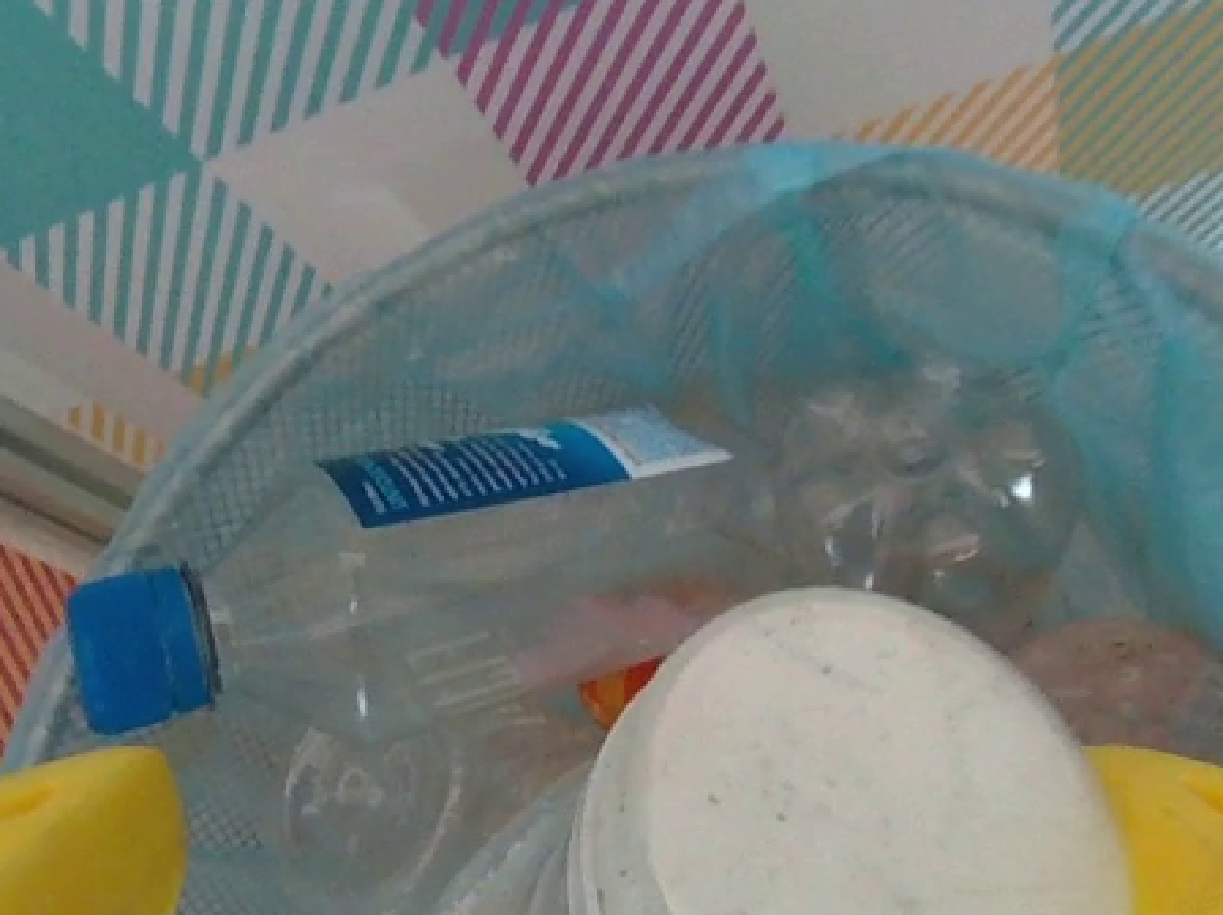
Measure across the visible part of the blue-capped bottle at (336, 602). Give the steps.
Actual size ~ 14.3 cm
Edges: (71, 649), (745, 531)
Apparent size = sqrt((745 - 71)**2 + (649 - 531)**2) = 684 px
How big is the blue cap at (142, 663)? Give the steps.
Actual size ~ 2.9 cm
Edges: (123, 577), (156, 723)
Apparent size = sqrt((156 - 123)**2 + (723 - 577)**2) = 150 px
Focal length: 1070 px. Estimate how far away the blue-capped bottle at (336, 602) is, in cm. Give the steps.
Distance from the camera = focal length * actual size / apparent size = 1070 * 14.3 / 684 = 22.4 cm
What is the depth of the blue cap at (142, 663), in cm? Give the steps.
Distance from the camera = focal length * actual size / apparent size = 1070 * 2.9 / 150 = 20.7 cm
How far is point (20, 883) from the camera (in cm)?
7.0
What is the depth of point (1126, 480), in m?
0.188
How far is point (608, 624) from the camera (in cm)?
24.6
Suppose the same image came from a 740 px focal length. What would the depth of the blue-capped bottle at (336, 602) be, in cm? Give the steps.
Distance from the camera = focal length * actual size / apparent size = 740 * 14.3 / 684 = 15.5 cm
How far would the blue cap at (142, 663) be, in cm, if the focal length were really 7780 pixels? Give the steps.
Distance from the camera = focal length * actual size / apparent size = 7780 * 2.9 / 150 = 150.4 cm
